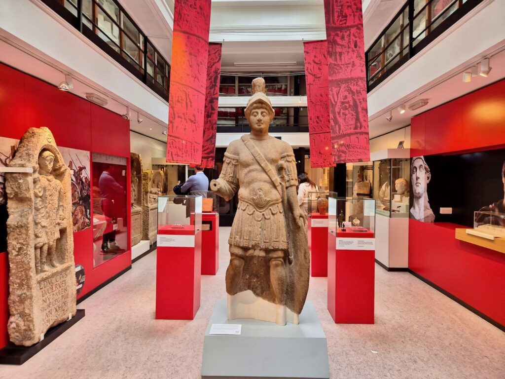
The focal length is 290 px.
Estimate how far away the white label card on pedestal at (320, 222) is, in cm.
569.9
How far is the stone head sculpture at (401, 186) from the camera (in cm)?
612.5
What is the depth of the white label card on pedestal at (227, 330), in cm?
260.2
